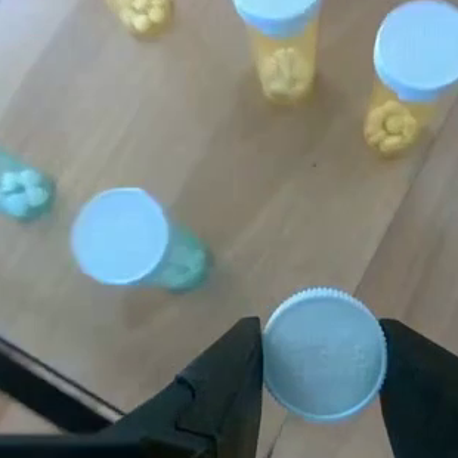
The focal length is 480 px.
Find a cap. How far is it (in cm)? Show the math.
Location: (325, 339)
Opposite edges: (325, 288), (325, 420)
Apparent size = 420 - 288 = 132 px
Actual size ~ 2.6 cm
Depth = focal length * actual size / apparent size = 480 * 2.6 / 132 = 9.5 cm
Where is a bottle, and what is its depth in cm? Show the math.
Location: (423, 49)
Opposite edges: (374, 52), (441, 95)
Apparent size = sqrt((441 - 374)**2 + (95 - 52)**2) = 80 px
Actual size ~ 2.2 cm
Depth = focal length * actual size / apparent size = 480 * 2.2 / 80 = 13.2 cm
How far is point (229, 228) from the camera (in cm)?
19.1
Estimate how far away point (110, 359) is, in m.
0.19
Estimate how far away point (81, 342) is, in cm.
18.8
